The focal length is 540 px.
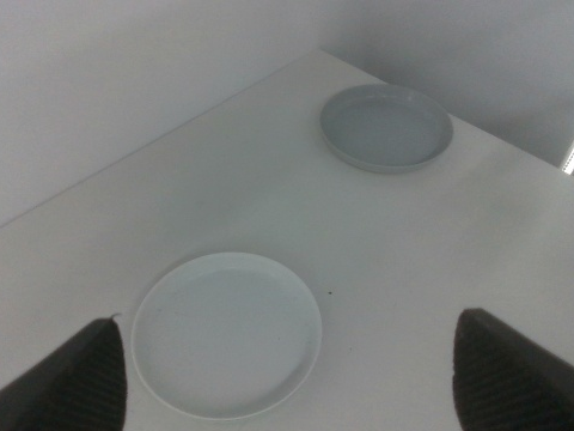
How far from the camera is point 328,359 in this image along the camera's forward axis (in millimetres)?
545

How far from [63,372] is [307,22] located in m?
0.86

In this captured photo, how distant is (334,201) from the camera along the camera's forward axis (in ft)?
2.26

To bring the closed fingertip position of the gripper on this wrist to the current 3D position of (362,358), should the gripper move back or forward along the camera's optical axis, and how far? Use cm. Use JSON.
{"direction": "forward", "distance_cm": 42.7}

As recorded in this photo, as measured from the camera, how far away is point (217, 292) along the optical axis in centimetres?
60.2

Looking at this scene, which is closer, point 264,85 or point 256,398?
point 256,398

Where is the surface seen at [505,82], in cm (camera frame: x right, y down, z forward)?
(33.9, -20.8, 85.9)

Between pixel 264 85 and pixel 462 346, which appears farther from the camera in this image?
pixel 264 85

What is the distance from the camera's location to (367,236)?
2.124ft

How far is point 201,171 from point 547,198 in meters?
0.45

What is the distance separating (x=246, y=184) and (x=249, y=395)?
291 mm

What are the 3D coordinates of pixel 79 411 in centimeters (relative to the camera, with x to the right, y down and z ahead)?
(-3.6, 3.4, 9.5)

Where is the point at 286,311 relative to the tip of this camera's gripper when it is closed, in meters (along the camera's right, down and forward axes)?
(-0.001, 0.073, 0.465)

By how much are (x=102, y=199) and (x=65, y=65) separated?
180 millimetres

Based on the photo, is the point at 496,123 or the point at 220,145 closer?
the point at 220,145

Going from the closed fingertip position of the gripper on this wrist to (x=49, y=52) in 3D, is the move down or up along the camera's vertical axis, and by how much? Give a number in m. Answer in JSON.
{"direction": "up", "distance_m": 0.206}

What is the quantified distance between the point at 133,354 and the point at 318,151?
1.222 feet

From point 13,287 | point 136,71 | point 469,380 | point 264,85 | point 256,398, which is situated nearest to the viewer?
point 469,380

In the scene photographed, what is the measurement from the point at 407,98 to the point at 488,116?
0.20 m

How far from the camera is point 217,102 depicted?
81.6 centimetres

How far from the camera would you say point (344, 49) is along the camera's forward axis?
99.8 cm

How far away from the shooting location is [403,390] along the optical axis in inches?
20.69

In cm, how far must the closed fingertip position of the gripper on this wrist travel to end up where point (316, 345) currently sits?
43.7

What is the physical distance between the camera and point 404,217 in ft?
2.18

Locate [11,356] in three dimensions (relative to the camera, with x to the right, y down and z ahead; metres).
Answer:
(-0.282, 0.144, 0.548)

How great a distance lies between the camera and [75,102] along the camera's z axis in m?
0.63

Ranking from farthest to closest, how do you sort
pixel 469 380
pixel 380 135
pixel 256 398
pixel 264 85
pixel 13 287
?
pixel 264 85 > pixel 380 135 > pixel 13 287 > pixel 256 398 > pixel 469 380
